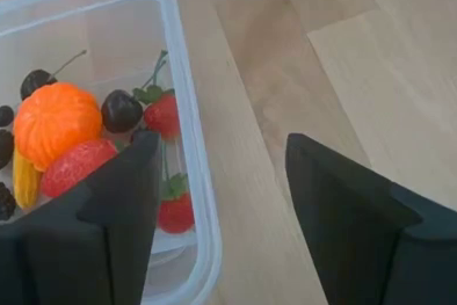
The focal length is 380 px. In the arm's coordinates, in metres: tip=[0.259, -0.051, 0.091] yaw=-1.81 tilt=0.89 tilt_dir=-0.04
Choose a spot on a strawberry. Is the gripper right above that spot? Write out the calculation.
Strawberry: pixel (92, 152)
Going straight down, the gripper lands at: (255, 228)
Gap right in the picture ≈ -0.074 m
Gap up in the picture ≈ 0.031 m
Picture right, in the arm's axes = (cos(yaw), sin(yaw)) = (cos(-1.81), sin(-1.81)) = (-0.237, -0.972)
Picture up, in the arm's axes = (-sin(yaw), cos(yaw)) = (0.972, -0.237)
Move = gap right × picture right + gap up × picture up = -0.074 × (-0.237, -0.972) + 0.031 × (0.972, -0.237) = (0.048, 0.065) m
Target = tip + move = (0.259, -0.051) + (0.048, 0.065) = (0.307, 0.014) m
Length of the move = √(0.048² + 0.065²) = 0.081 m
Lined up (within 0.02 m)? 0.081 ≥ 0.02, so no
